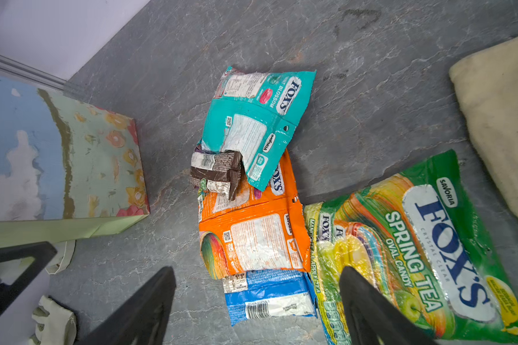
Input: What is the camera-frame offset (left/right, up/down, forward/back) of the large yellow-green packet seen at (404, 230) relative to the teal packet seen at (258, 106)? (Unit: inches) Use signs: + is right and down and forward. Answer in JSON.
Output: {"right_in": 4.7, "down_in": 4.4, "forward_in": -2.2}
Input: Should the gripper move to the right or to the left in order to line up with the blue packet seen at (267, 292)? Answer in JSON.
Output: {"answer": "right"}
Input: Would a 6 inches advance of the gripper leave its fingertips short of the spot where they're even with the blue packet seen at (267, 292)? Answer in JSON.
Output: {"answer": false}
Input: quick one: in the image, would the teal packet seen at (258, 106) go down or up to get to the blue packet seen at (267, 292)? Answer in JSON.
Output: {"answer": "down"}
